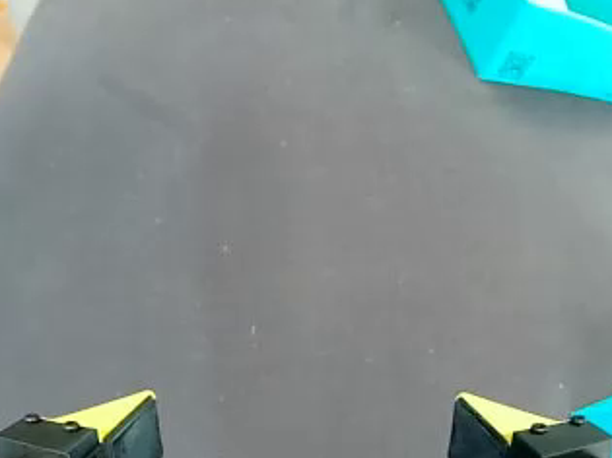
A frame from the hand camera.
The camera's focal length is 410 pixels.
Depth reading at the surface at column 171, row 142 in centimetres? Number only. 39.7
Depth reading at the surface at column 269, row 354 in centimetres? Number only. 32.4
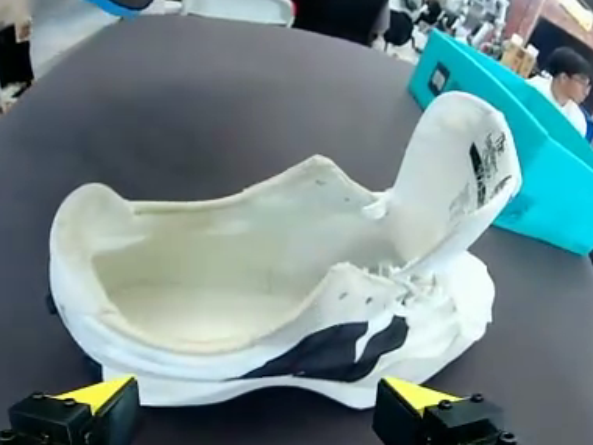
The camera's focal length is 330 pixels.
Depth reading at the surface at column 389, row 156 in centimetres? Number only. 39.3
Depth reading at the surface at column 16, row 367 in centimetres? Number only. 14.0
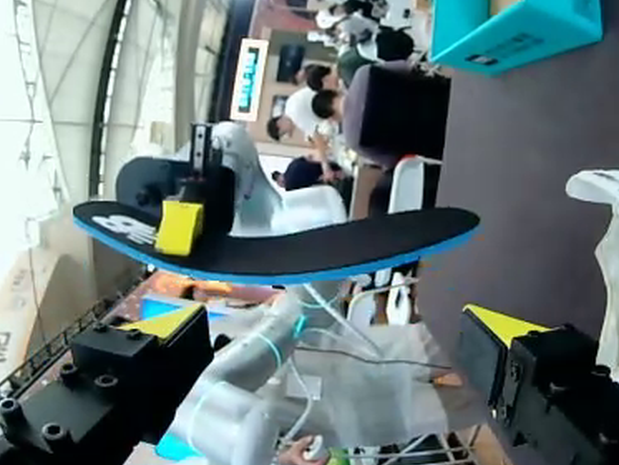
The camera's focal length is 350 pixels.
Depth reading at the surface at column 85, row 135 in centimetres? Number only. 465.5
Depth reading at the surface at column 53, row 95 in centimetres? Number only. 373.4
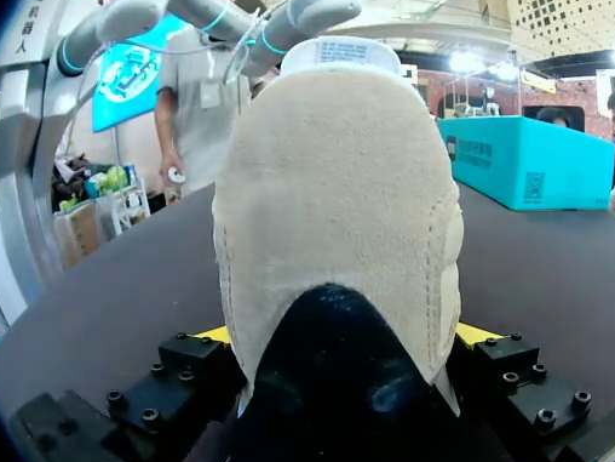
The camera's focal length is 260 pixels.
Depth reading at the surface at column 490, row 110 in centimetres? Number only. 309.2
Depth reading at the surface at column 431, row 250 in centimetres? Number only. 5.6
